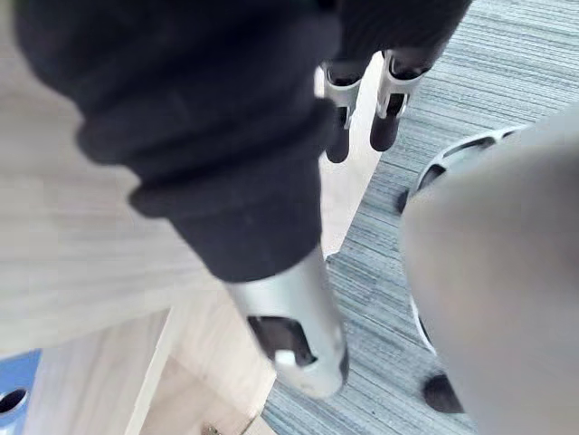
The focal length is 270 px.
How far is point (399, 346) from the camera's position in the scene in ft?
1.992

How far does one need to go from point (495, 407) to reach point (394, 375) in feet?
1.881

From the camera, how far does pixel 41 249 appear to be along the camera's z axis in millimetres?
106

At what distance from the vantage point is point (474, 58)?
57.3 cm

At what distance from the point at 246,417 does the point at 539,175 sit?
2.431 feet

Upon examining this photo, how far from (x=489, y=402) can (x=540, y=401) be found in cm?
2.1

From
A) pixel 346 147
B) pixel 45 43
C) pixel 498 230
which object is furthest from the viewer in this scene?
pixel 346 147

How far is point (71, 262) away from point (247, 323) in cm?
8.8

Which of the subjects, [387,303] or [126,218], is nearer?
[126,218]

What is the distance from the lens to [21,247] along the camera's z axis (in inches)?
4.01

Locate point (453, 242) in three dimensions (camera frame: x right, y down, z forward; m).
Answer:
(0.067, 0.006, 0.107)

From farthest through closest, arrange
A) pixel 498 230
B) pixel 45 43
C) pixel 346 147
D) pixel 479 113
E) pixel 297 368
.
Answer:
pixel 479 113 > pixel 346 147 > pixel 498 230 > pixel 297 368 > pixel 45 43

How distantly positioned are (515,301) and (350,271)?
0.567m

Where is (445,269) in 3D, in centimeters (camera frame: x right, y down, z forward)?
(6.5, 1.7, 10.9)

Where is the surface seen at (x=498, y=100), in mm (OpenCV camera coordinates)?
(446, -261, 558)

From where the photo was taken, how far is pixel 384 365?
61.6 cm

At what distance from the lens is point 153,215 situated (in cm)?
5.4

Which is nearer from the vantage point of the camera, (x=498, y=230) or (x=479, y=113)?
(x=498, y=230)

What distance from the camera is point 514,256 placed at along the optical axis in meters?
0.093

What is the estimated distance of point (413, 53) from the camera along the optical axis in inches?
3.78

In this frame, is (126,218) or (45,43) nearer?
(45,43)

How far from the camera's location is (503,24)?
56.2cm

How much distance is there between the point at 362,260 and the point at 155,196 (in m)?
0.627
